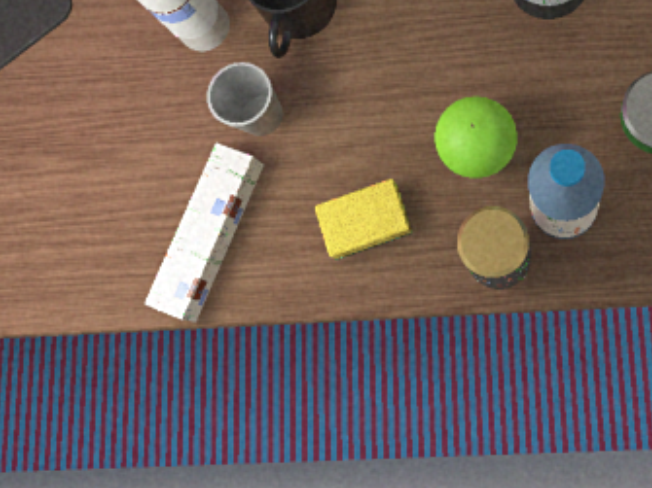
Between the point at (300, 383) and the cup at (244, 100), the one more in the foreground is the cup at (244, 100).
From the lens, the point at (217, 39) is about 1062 mm away.
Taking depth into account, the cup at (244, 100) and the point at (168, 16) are 124 mm apart.
